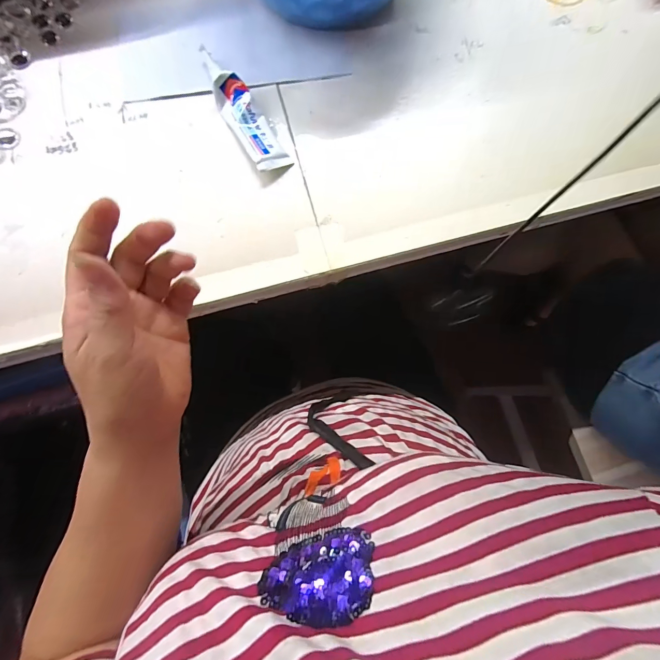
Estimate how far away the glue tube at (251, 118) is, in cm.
33.6
